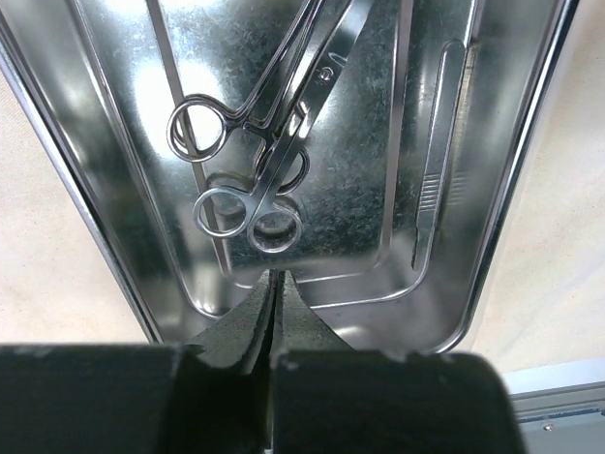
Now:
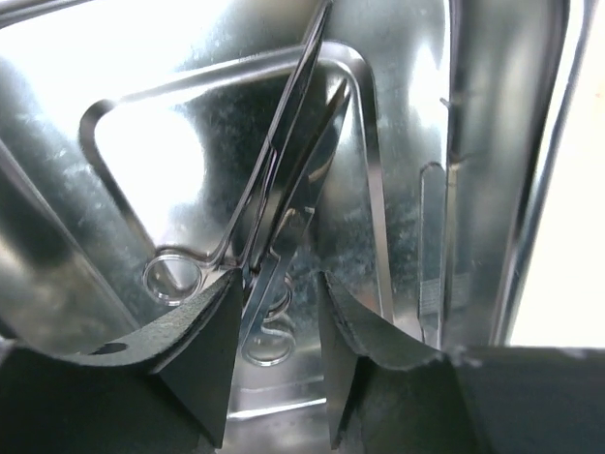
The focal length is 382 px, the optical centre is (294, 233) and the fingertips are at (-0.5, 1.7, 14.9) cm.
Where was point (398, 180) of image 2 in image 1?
[422, 54]
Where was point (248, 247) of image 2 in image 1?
[274, 107]
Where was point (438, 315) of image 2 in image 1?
[434, 218]
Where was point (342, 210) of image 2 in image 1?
[367, 76]
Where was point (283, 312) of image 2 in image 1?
[294, 188]
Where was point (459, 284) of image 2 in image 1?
[457, 183]
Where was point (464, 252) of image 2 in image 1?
[467, 146]
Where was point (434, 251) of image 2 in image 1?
[442, 141]
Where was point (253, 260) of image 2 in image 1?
[275, 124]
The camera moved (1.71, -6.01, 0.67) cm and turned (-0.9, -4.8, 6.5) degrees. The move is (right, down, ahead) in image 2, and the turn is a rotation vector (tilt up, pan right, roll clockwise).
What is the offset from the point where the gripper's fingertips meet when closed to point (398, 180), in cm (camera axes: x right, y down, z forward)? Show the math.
In image 1: (422, 54)
Lens distortion: small
Without the rotation = (422, 54) rotated by (0.9, 4.8, -6.5) degrees = (437, 25)
Shift in y = 25 − 180 = -155 px
Pixels from centre = 25 − 233 = -208 px
Depth = (focal length × move down − pixels from centre × move ahead) ÷ shift = (382 × (-6.01) − (-208) × 0.67) ÷ (-155) = (-2295.82 − (-139.36)) ÷ (-155) = -2156.46 ÷ (-155) = 13.9 cm
Right of the camera = (x − centre x) × depth ÷ focal length = (398 − 294) × 13.9 ÷ 382 = 3.8 cm
Down from the camera = (y − centre y) × depth ÷ focal length = (180 − 233) × 13.9 ÷ 382 = -1.9 cm
From the fingertips = (right, down, depth) − fingertips = (3.8, -1.9, 13.9) − (-0.5, 1.7, 14.9) = (4.3, -3.6, -1.0) cm
Between the fingers? no
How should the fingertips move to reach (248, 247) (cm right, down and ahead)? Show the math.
In image 1: (274, 107)
Lens distortion: small
Without the rotation = (274, 107) rotated by (0.9, 4.8, -6.5) degrees = (291, 102)
Shift in y = 102 − 247 = -145 px
Pixels from centre = 102 − 233 = -131 px
Depth = (focal length × move down − pixels from centre × move ahead) ÷ shift = (382 × (-6.01) − (-131) × 0.67) ÷ (-145) = (-2295.82 − (-87.77)) ÷ (-145) = -2208.05 ÷ (-145) = 15.2 cm
Right of the camera = (x − centre x) × depth ÷ focal length = (248 − 294) × 15.2 ÷ 382 = -1.8 cm
Down from the camera = (y − centre y) × depth ÷ focal length = (247 − 233) × 15.2 ÷ 382 = 0.6 cm
From the fingertips = (right, down, depth) − fingertips = (-1.8, 0.6, 15.2) − (-0.5, 1.7, 14.9) = (-1.3, -1.1, 0.3) cm
Between the fingers? maybe
